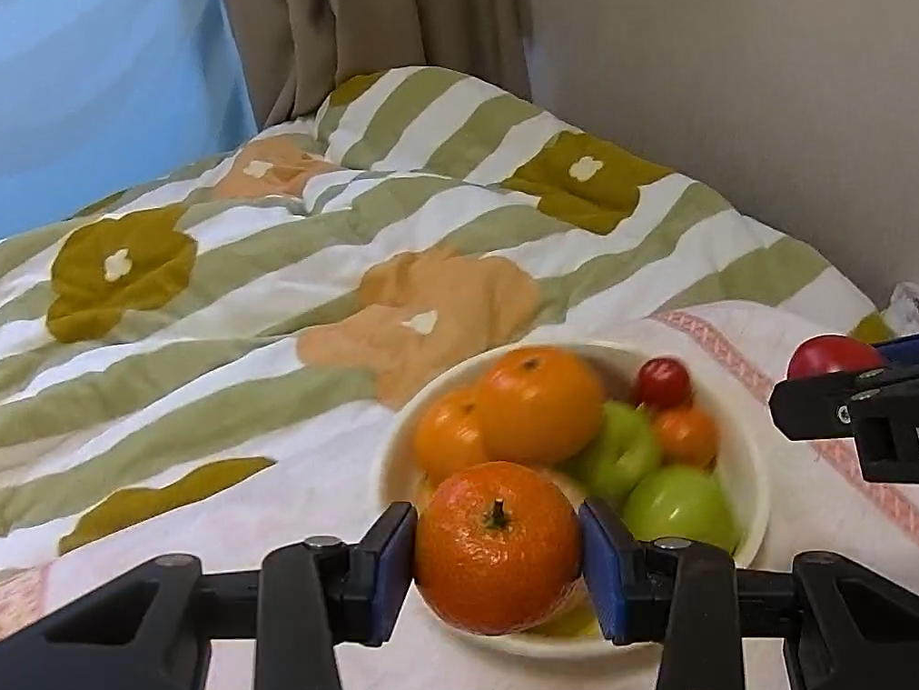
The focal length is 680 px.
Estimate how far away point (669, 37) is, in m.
1.064
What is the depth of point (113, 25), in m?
1.101
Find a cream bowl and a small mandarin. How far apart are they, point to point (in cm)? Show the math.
Cream bowl: at (753, 460), depth ≈ 32.7 cm
Small mandarin: at (499, 546), depth ≈ 12.8 cm
Offset across the image ≈ 13.1 cm
Depth offset = 32.7 − 12.8 = 19.9 cm
Straight-line distance = √(offset across the image² + depth offset²) = √(13.1² + 19.9²) = 23.8 cm
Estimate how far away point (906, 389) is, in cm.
11.8
